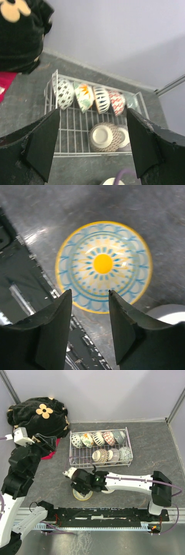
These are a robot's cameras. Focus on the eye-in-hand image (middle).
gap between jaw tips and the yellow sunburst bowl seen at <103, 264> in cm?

~9.5 centimetres

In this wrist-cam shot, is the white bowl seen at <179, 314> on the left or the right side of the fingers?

right

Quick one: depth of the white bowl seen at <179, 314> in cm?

~19.7 centimetres

